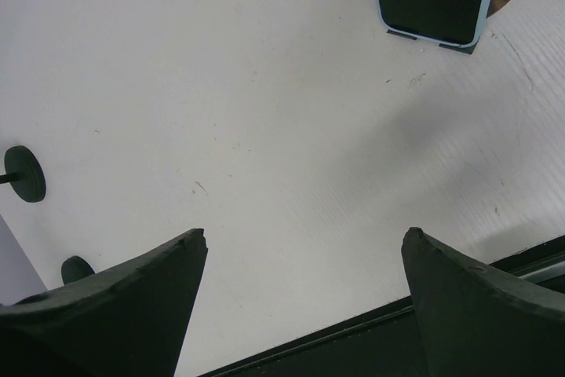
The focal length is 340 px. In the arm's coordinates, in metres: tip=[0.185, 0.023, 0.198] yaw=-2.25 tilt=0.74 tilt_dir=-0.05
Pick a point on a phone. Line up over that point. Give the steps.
Phone: pixel (442, 21)
Going straight down, the gripper lands at: (403, 158)
Offset right in the picture ≈ 0.026 m
Offset up in the picture ≈ 0.105 m
Picture right, in the arm's axes = (cos(yaw), sin(yaw)) = (cos(-2.25), sin(-2.25)) = (-0.628, -0.778)
Picture up, in the arm's axes = (-sin(yaw), cos(yaw)) = (0.778, -0.628)
Move = offset right × picture right + offset up × picture up = 0.026 × (-0.628, -0.778) + 0.105 × (0.778, -0.628) = (0.065, -0.086) m
New position = tip + move = (0.185, 0.023) + (0.065, -0.086) = (0.250, -0.063) m
Length of the move = √(0.065² + (-0.086)²) = 0.108 m
Already lined up (within 0.02 m)? 0.108 ≥ 0.02, so no
